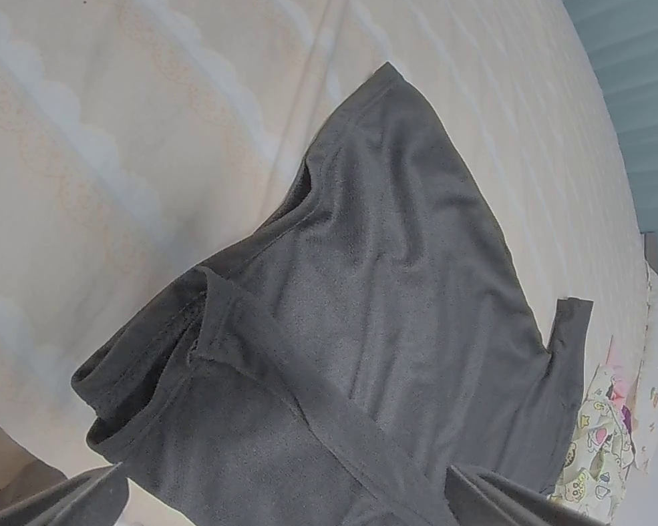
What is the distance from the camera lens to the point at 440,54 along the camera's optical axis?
0.297 metres

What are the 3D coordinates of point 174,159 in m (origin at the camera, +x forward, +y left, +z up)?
(0.151, 0.071, 0.050)

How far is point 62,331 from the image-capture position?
0.381ft

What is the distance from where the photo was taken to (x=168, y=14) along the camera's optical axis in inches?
6.01

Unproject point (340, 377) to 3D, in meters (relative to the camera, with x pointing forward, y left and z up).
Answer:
(0.194, -0.007, -0.066)

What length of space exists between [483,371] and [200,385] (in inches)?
9.98

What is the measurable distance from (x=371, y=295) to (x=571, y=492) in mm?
538

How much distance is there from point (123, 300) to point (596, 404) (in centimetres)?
72.9

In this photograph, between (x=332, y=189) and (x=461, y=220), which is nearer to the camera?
(x=332, y=189)

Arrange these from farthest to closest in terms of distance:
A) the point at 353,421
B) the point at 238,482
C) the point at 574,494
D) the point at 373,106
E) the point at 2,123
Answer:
1. the point at 574,494
2. the point at 373,106
3. the point at 353,421
4. the point at 238,482
5. the point at 2,123

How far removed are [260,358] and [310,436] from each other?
5.7 cm

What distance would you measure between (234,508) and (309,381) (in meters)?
0.080

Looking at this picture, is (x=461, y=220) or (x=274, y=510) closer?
(x=274, y=510)

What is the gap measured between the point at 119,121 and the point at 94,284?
0.246 ft

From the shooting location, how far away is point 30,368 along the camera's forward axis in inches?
4.23

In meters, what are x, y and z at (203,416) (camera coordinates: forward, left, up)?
(0.144, 0.058, -0.071)

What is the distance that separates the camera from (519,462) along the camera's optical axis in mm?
350

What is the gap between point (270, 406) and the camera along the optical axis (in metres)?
0.164

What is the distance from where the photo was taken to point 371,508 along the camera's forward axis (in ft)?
0.651

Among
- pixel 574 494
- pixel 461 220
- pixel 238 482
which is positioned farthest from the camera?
pixel 574 494

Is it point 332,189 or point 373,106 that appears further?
point 373,106

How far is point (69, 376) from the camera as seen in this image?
116 millimetres

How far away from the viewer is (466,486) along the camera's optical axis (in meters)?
0.077
